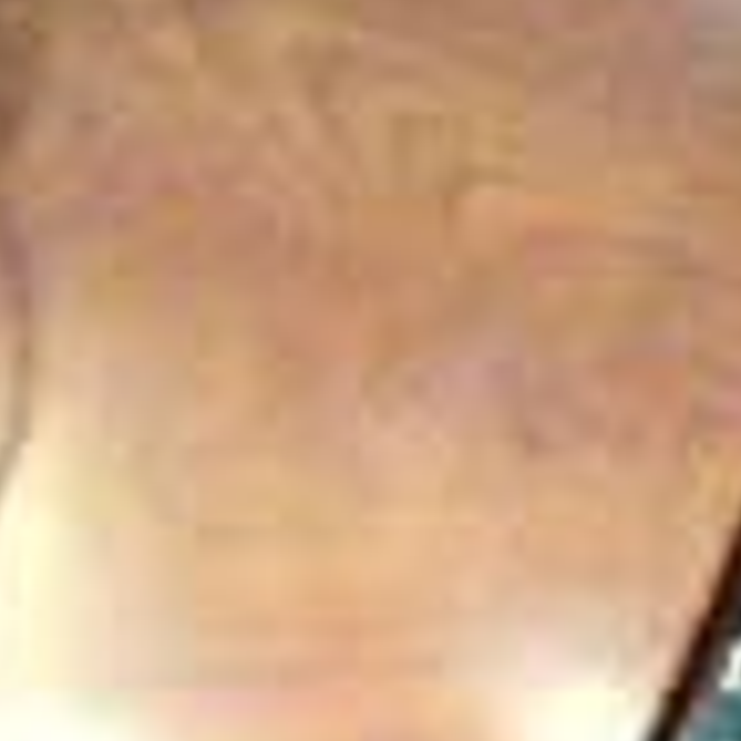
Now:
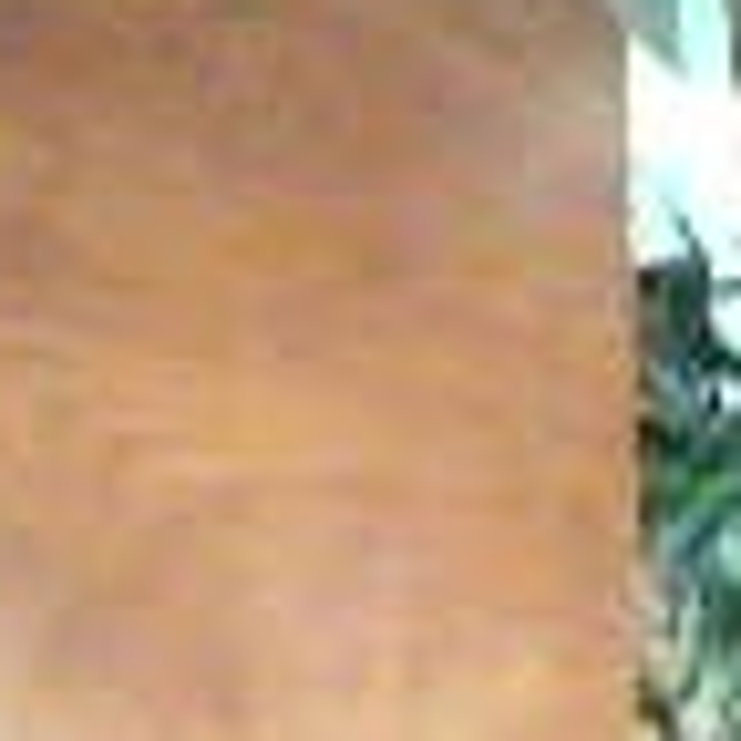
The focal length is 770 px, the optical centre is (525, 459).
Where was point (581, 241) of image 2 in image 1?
out of view
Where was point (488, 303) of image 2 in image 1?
out of view
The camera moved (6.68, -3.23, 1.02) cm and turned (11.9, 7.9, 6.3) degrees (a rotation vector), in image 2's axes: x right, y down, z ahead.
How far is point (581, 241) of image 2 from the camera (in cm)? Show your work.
Same point in image 1: out of view, so can't triangulate
Depth by eye: about 41.9 cm
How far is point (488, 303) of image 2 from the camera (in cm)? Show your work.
Same point in image 1: out of view, so can't triangulate
Depth by eye: about 36.0 cm
